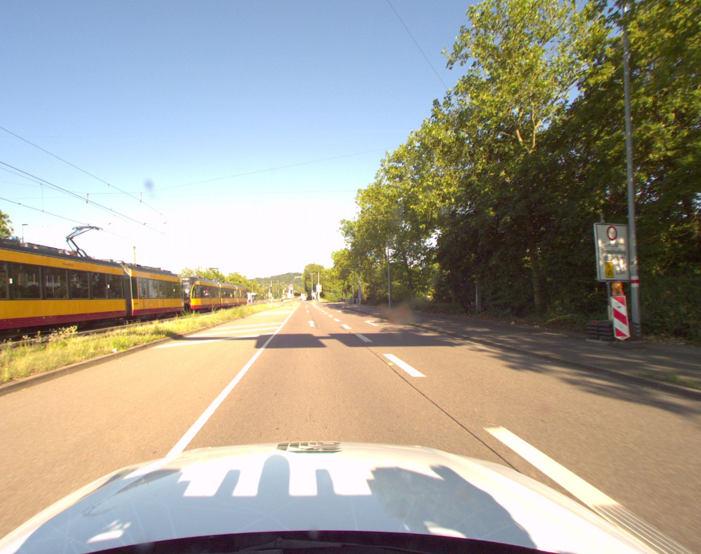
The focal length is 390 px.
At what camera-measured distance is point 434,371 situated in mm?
8198

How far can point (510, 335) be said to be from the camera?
559 inches

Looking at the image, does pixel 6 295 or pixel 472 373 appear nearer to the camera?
pixel 472 373

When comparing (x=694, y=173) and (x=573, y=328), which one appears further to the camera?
(x=573, y=328)

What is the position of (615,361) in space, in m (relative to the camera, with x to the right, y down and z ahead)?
(5.37, 1.75, 8.68)

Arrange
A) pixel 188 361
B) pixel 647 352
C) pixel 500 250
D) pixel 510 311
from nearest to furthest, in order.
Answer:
pixel 188 361
pixel 647 352
pixel 500 250
pixel 510 311

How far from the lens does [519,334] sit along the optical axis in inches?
569

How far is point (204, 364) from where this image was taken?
326 inches

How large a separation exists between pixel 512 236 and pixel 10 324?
69.4 feet

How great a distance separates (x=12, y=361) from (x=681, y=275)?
17106mm

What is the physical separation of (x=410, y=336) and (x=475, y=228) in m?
5.33

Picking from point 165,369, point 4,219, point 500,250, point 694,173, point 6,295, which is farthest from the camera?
point 4,219

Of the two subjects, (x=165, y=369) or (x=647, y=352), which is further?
(x=647, y=352)

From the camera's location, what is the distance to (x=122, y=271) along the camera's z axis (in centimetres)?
2142

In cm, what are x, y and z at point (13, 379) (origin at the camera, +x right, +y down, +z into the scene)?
(-563, 168, 576)

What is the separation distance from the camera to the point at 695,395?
20.7ft

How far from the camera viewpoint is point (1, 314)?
12136mm

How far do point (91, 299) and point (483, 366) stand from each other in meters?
18.3

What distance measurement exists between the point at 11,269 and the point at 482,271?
21414 mm

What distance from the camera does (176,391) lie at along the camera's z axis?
589 cm

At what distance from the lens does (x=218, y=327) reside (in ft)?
64.2

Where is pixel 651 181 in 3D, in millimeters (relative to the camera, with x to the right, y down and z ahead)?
(10444, -3278, 15312)

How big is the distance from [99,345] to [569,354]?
11766 mm
